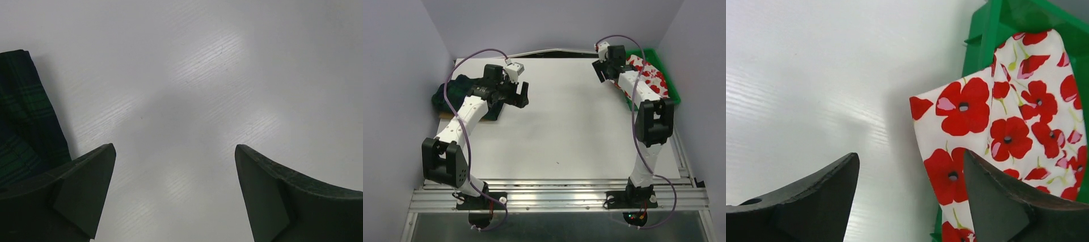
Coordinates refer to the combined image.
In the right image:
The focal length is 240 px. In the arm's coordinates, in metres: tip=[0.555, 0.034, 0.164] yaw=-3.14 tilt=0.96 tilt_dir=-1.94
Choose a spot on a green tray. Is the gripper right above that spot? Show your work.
Green tray: at (1013, 5)
Going straight down, the gripper lands at: (862, 144)
Error right in the image ≈ 0.170 m
Error up in the image ≈ 0.164 m
Image right, in the arm's axes = (cos(yaw), sin(yaw)) = (cos(-3.14), sin(-3.14)) = (-1.000, -0.002)
Image up, in the arm's axes = (-sin(yaw), cos(yaw)) = (0.002, -1.000)
Move = error right · image right + error up · image up = 0.170 · (-1.000, -0.002) + 0.164 · (0.002, -1.000) = (-0.170, -0.164) m
New position = tip + move = (0.555, 0.034) + (-0.170, -0.164) = (0.385, -0.130) m
Length of the move = √((-0.170)² + (-0.164)²) = 0.236 m
Lined up (within 0.02 m)? 0.236 ≥ 0.02, so no
